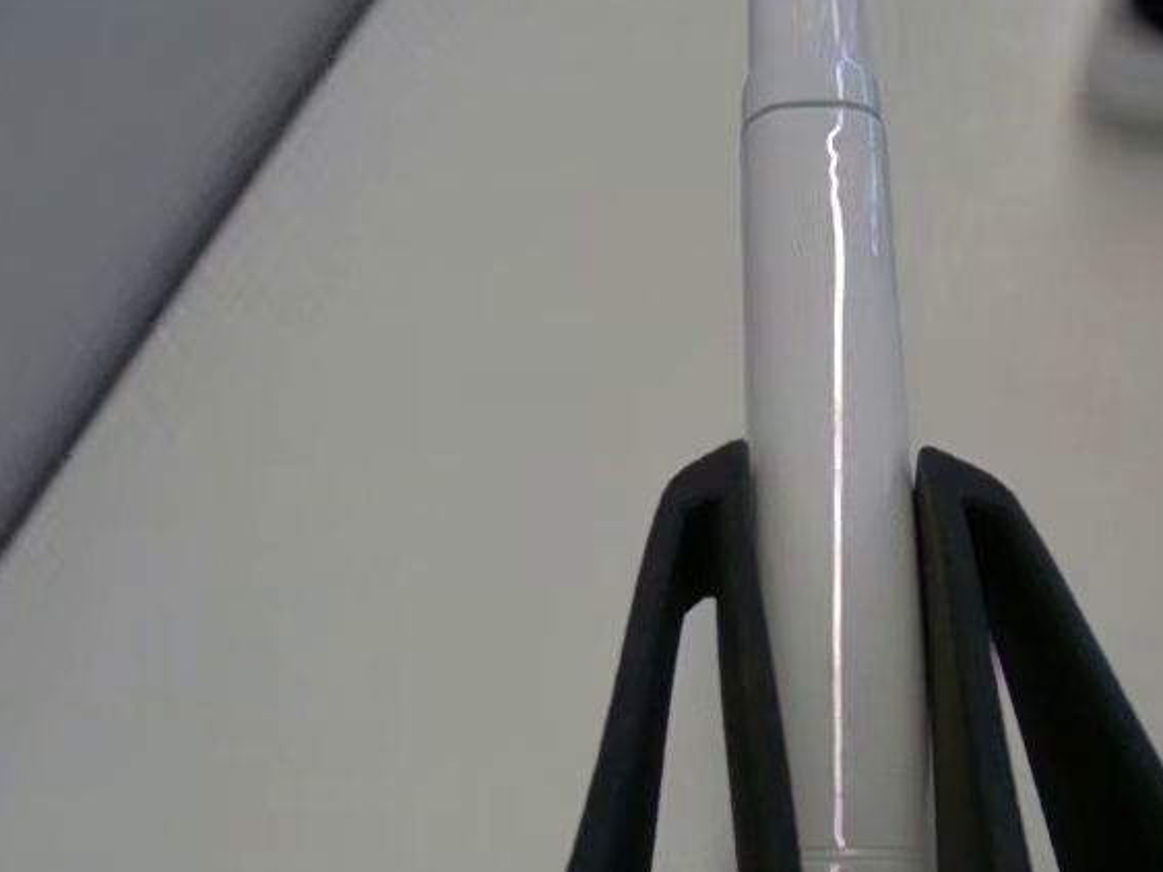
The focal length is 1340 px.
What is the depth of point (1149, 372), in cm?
22.9
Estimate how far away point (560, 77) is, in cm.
27.6
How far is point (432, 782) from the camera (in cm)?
20.0
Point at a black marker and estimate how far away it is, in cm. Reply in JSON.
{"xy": [827, 412], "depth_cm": 12.9}
